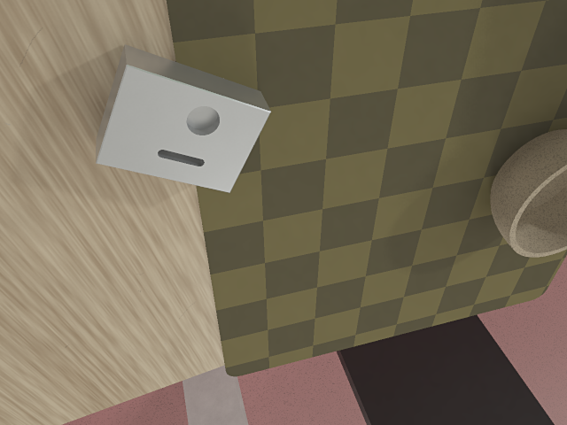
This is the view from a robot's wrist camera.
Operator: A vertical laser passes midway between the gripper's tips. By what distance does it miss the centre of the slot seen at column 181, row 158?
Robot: About 5 cm
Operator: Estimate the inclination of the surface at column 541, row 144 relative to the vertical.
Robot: About 21°
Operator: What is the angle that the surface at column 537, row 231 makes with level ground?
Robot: About 78°
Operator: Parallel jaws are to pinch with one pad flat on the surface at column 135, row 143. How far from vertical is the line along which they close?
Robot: About 0°
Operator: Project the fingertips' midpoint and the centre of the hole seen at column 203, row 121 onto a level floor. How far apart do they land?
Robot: About 3 cm
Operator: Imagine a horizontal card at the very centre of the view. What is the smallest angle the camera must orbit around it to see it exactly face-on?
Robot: About 44°
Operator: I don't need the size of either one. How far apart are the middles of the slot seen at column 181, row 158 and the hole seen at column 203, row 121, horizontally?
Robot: About 2 cm
